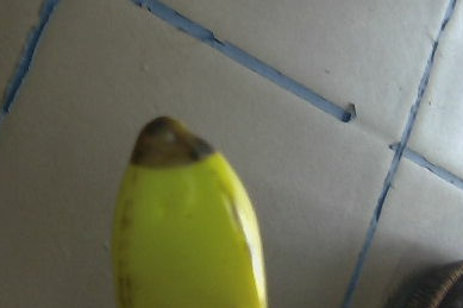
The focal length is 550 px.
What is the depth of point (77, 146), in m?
0.365
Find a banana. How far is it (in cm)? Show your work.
Position in the image: (186, 245)
Edges: (112, 243), (260, 236)
Apparent size = sqrt((260 - 112)**2 + (243 - 236)**2) = 148 px
Real size ~ 3.7 cm
Distance from the camera = focal length * real size / apparent size = 550 * 3.7 / 148 = 13.8 cm
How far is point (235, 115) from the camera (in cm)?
43.4
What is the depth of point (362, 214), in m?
0.538
